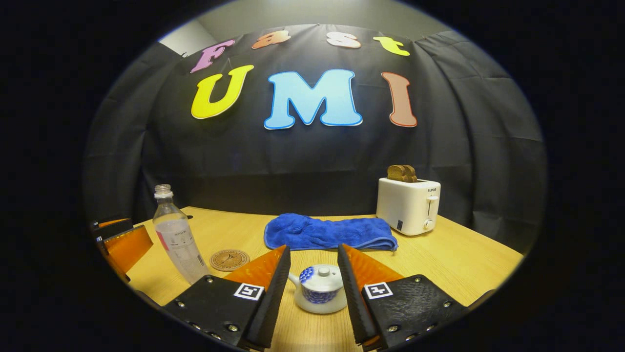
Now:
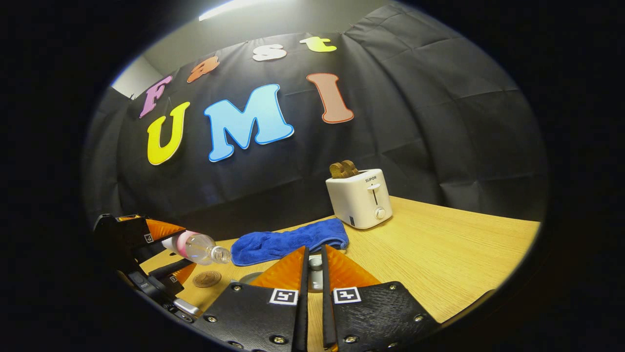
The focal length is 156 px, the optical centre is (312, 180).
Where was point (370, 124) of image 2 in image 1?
[429, 136]
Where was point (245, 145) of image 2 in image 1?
[308, 121]
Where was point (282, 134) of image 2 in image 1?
[349, 121]
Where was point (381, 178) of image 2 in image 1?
[438, 191]
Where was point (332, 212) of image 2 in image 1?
[373, 211]
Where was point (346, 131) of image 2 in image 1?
[407, 136]
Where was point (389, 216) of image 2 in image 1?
[431, 229]
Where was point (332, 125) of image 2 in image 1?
[396, 127]
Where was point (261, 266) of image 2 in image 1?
[299, 254]
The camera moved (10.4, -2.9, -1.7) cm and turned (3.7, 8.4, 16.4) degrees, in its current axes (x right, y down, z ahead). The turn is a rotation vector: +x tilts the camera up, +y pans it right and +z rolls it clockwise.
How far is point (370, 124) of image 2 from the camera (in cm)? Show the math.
Same point in image 1: (429, 136)
Lens distortion: too large to triangulate
Depth by eye ≈ 66.9 cm
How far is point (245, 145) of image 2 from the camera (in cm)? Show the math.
Same point in image 1: (308, 121)
Lens distortion: too large to triangulate
Depth by eye ≈ 56.1 cm
